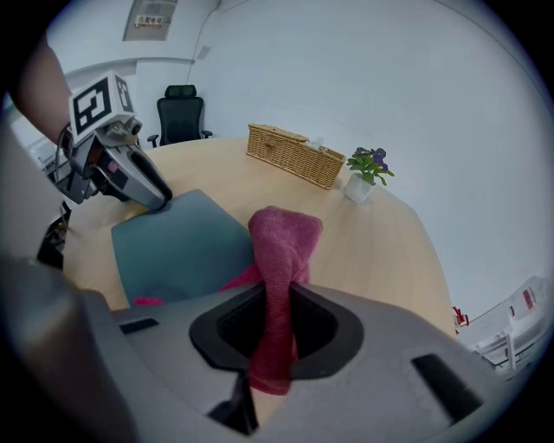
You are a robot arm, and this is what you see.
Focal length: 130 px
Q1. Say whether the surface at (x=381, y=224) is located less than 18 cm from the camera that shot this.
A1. Nope.

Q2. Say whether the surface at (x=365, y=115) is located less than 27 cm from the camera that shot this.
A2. Nope.

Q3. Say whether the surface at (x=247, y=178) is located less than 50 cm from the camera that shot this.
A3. Yep.

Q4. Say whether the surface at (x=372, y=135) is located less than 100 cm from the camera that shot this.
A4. Yep.

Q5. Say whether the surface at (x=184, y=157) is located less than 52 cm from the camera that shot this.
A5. Yep.

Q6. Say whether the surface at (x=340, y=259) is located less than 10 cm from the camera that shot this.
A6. Nope.

